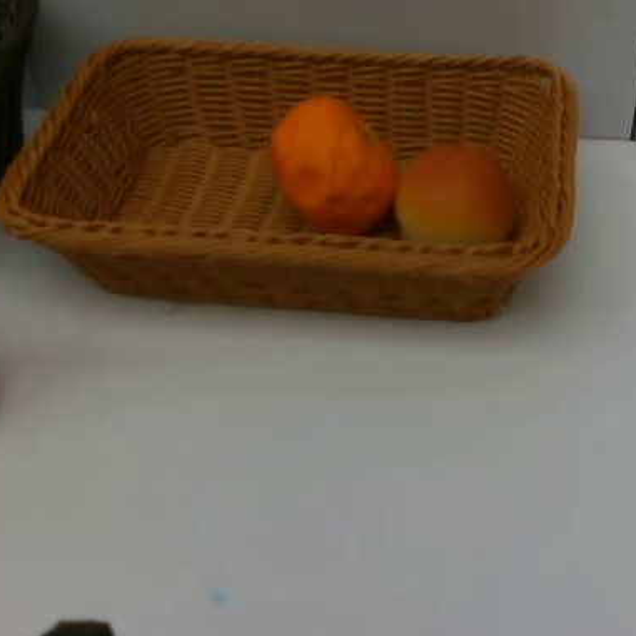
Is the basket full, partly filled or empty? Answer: The basket is only partly filled.
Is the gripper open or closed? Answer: The gripper can't be seen clearly enough to tell whether it is open or closed.
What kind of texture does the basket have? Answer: A woven, wicker-like texture
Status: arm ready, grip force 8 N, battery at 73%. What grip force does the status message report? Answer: 8 N
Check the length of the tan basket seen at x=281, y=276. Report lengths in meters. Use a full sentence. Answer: A ruler laid along the tan basket seen at x=281, y=276 would read about 0.296 m.
